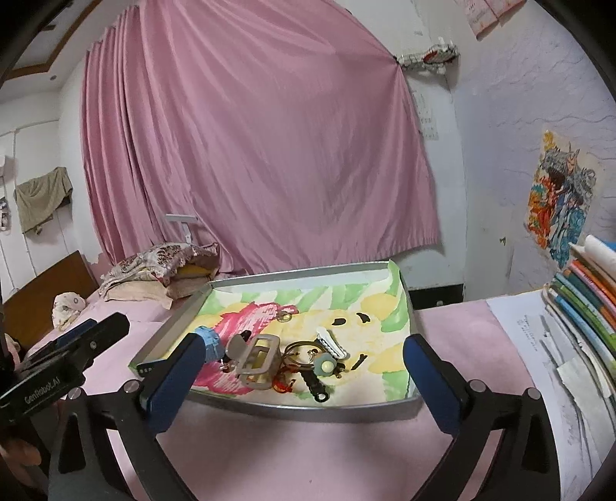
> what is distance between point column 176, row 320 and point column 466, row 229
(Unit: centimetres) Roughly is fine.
It's about 137 centimetres.
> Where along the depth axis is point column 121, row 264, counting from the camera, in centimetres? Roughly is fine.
I'd estimate 112 centimetres.
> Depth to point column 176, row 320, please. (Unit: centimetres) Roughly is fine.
It's roughly 36 centimetres from the lens.
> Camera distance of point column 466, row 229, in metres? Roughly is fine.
Close to 1.08 metres.
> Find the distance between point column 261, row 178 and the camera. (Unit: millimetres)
I'd say 1170 millimetres.
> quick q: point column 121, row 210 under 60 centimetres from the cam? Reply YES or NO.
NO.
